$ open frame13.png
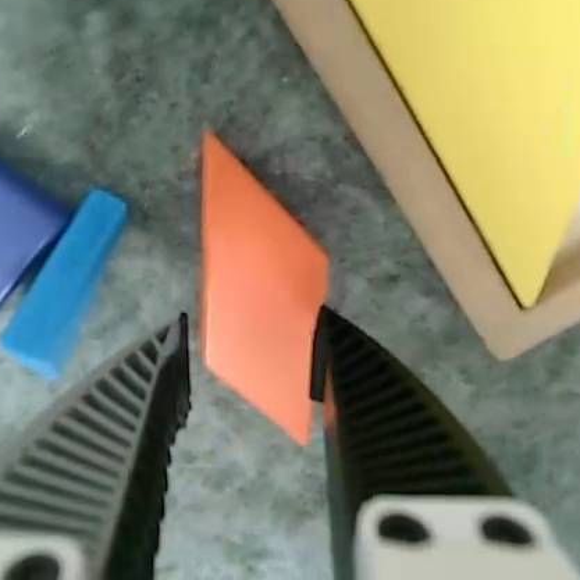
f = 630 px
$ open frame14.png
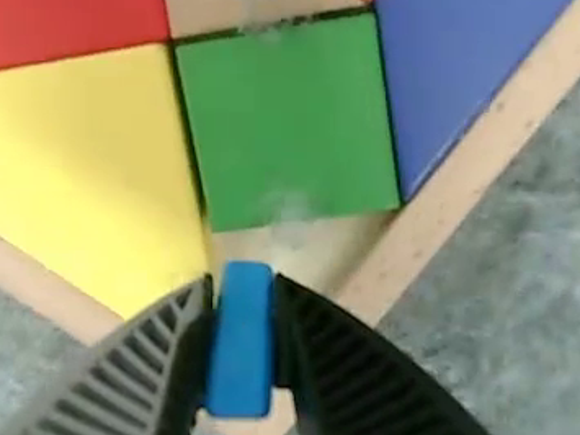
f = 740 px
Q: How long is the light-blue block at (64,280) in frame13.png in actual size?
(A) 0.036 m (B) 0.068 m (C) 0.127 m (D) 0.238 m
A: A
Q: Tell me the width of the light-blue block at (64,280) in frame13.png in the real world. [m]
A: 0.012 m.
